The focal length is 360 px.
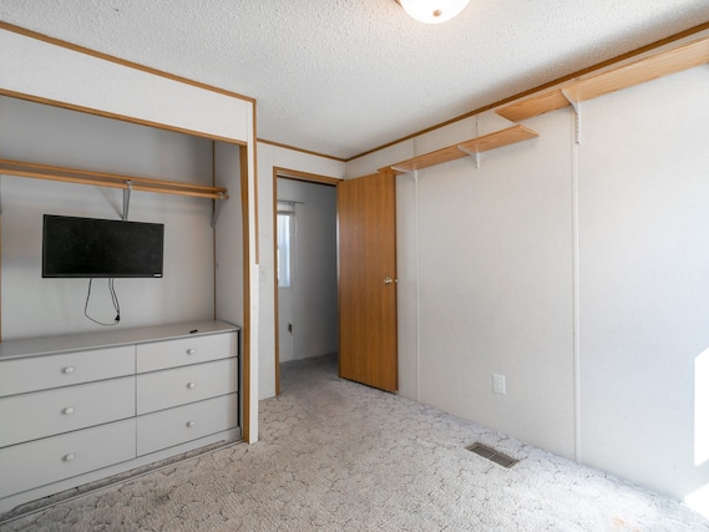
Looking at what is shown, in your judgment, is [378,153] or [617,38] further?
[378,153]

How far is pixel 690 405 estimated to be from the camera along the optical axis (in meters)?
1.76

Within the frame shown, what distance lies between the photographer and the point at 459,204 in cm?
288

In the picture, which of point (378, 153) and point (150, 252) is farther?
point (378, 153)

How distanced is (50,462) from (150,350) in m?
0.71

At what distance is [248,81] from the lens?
7.75ft

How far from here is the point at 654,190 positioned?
188cm

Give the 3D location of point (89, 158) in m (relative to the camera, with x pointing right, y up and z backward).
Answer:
(-1.85, 0.75, -2.58)

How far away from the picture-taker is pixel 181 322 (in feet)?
9.63

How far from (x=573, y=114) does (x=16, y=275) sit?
3.60 metres

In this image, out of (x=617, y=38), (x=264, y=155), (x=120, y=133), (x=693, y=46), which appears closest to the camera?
(x=693, y=46)

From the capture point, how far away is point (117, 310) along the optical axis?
2657 millimetres

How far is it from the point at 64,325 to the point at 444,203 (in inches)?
114

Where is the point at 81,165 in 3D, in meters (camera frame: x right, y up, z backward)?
(-1.88, 0.70, -2.55)

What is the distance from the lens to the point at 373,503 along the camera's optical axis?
187 cm

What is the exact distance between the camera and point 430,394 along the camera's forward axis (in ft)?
10.3

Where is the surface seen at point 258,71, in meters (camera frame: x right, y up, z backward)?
(-0.59, 1.20, -2.23)

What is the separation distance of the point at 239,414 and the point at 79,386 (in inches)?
39.4

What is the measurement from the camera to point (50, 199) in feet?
7.95

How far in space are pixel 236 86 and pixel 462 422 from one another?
2961 mm

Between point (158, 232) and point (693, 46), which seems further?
point (158, 232)

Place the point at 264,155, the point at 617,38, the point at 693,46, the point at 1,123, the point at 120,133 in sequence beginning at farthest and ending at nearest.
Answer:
the point at 264,155
the point at 120,133
the point at 1,123
the point at 617,38
the point at 693,46

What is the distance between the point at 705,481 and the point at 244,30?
321 cm
